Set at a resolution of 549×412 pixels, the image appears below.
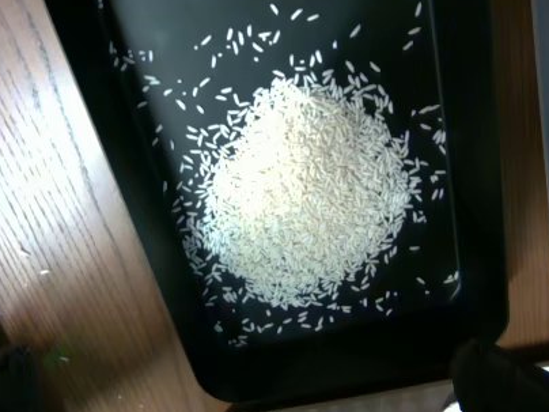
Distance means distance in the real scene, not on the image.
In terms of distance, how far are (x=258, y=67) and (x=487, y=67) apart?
0.392 feet

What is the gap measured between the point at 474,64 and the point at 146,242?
0.672 feet

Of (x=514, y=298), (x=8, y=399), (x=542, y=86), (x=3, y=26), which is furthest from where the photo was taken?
(x=514, y=298)

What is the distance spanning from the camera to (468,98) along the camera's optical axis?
24.6cm

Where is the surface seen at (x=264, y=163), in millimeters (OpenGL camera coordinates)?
(-6, 24, -257)

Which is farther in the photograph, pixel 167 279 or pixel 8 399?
pixel 167 279

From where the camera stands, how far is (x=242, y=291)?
290mm

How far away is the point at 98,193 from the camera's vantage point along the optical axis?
26.2 cm

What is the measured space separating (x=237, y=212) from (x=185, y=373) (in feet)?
0.45

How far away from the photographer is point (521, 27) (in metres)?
0.24

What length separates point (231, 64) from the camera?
235 millimetres

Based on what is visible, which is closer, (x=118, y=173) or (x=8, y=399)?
(x=8, y=399)

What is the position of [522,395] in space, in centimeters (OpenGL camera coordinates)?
(4.2, -3.2, -7.8)

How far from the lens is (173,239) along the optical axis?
0.27 metres

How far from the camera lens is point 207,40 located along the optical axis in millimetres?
230

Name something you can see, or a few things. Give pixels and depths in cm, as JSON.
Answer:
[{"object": "rice", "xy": [307, 186], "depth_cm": 26.3}]

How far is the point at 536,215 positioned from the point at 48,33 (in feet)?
0.99

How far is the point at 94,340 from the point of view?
306mm
